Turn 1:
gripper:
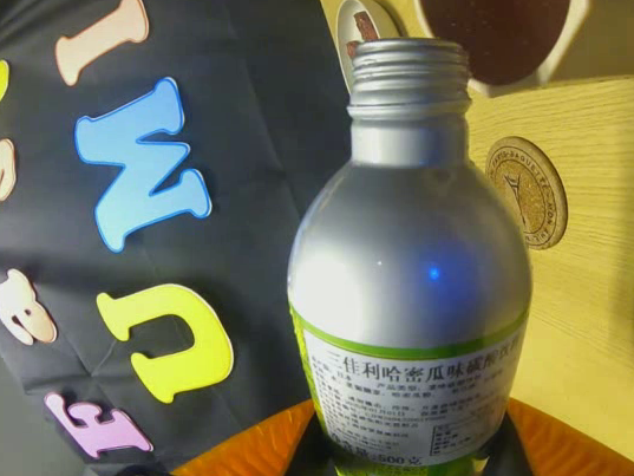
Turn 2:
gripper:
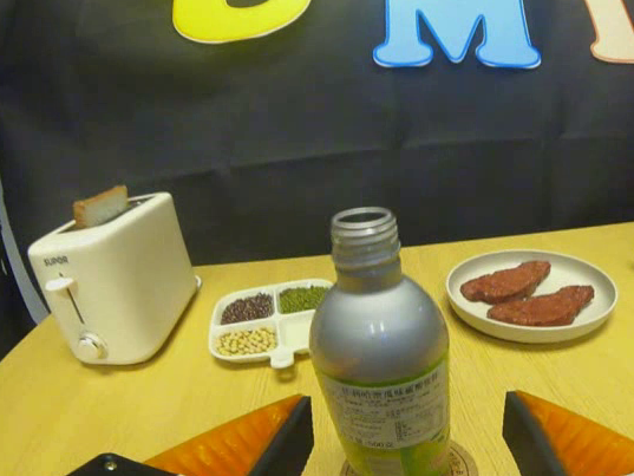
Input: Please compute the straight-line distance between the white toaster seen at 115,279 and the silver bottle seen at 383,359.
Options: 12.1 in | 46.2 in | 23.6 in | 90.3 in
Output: 12.1 in
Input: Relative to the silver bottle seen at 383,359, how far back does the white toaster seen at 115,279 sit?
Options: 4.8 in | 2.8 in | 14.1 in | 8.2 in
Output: 8.2 in
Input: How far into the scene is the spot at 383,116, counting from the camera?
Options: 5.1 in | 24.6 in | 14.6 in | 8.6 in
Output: 24.6 in
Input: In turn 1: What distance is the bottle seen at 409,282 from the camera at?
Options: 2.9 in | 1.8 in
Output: 2.9 in
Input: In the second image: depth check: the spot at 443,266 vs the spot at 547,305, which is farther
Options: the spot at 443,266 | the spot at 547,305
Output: the spot at 443,266
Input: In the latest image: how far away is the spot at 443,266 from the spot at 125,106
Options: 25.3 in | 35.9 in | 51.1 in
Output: 25.3 in
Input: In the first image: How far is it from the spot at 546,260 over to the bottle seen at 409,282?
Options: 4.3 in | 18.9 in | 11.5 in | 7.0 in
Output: 11.5 in
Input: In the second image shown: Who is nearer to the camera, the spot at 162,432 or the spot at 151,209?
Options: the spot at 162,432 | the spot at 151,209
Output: the spot at 162,432
